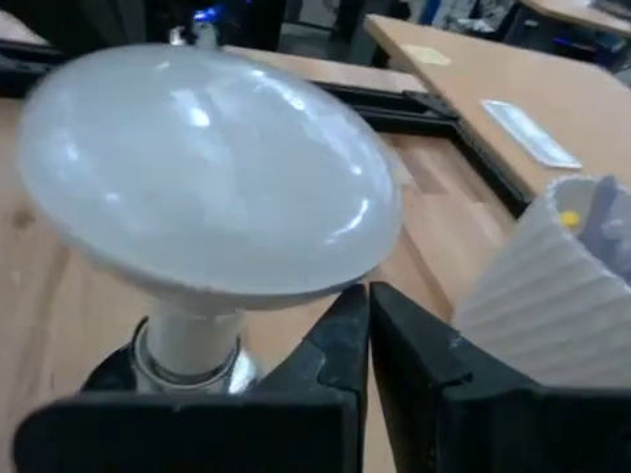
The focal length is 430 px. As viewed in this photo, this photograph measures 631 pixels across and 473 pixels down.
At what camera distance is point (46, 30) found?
0.133 meters

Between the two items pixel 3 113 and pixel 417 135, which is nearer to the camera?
pixel 3 113

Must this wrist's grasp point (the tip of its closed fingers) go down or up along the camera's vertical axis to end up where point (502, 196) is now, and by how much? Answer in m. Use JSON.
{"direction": "up", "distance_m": 0.062}

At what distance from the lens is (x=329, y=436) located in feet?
0.113

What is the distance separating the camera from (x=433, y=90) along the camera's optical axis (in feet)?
2.213

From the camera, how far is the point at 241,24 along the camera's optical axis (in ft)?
6.284

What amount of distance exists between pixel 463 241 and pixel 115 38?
33.2cm

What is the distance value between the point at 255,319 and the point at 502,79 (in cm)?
74.7

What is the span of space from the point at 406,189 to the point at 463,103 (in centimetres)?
30.9

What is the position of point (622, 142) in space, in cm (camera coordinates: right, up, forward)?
(54.2, 16.6, 72.7)

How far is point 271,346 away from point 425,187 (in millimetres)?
254

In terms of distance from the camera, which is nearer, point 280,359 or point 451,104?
point 280,359

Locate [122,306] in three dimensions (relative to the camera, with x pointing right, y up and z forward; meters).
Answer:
(-0.112, -0.041, 0.253)

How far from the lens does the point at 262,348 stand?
258 mm

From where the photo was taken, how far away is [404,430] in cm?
8.1

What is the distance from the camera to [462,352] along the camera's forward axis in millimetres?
67

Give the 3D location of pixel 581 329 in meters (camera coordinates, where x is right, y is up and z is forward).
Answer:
(0.132, -0.046, 0.205)

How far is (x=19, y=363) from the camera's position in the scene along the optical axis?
216 millimetres

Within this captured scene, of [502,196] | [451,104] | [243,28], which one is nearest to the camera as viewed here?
[502,196]

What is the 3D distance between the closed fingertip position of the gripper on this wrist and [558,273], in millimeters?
146

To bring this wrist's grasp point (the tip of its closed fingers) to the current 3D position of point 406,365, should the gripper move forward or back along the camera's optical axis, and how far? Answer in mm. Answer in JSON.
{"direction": "back", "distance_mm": 35}

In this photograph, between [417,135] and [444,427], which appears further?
[417,135]

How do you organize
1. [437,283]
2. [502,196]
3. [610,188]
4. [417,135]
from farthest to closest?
[417,135] → [502,196] → [437,283] → [610,188]

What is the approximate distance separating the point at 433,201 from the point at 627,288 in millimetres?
245

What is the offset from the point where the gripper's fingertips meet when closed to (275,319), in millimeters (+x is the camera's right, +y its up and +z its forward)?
(-40, -35, 166)

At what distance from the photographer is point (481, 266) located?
369 mm
